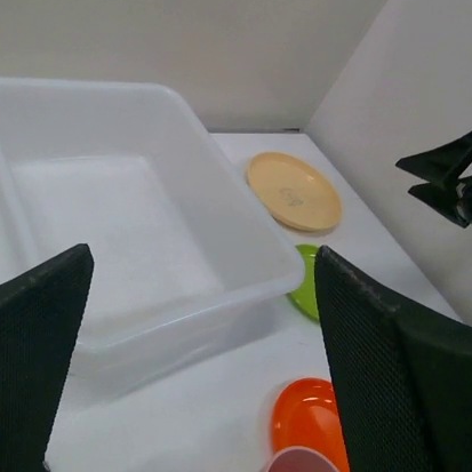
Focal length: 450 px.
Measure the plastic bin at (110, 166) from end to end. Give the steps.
Real span ≈ 40.6 cm
Edges: (78, 81), (204, 354)
Span in the image = √((204 − 78)² + (354 − 81)²) = 301 px
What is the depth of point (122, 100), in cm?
67.1
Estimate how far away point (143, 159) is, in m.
0.75
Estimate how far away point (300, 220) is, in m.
0.82
